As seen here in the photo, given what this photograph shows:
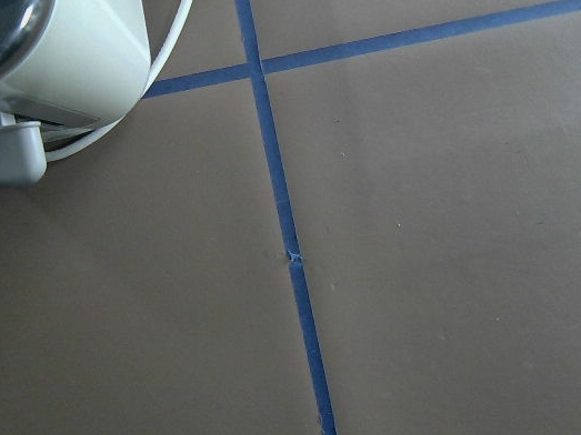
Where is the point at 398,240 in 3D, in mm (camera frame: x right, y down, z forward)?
(75, 16, 363)

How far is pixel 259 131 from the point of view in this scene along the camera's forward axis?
1.155ft

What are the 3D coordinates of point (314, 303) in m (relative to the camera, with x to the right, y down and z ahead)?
(0.017, 0.060, 0.365)

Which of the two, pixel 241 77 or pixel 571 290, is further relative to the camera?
pixel 571 290

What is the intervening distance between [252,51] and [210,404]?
24.7 centimetres

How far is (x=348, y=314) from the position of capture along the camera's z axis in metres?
0.366

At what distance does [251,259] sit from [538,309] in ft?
0.676

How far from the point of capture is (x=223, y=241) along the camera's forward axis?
0.358 metres

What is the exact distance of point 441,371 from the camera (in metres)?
0.373

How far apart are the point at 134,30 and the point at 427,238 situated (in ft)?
0.763

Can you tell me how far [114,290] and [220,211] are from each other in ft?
0.299

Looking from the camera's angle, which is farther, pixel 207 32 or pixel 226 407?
pixel 226 407

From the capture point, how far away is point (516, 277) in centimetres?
37.0

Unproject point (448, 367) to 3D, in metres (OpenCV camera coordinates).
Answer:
(0.112, 0.107, 0.373)

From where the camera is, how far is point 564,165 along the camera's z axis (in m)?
0.364

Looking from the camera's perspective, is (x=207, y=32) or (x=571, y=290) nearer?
(x=207, y=32)

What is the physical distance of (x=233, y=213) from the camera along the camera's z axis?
14.02 inches

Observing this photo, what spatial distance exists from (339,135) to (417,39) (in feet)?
0.277

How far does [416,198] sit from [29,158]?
246 mm

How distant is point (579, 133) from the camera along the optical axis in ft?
1.190

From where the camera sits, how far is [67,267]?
0.354 meters
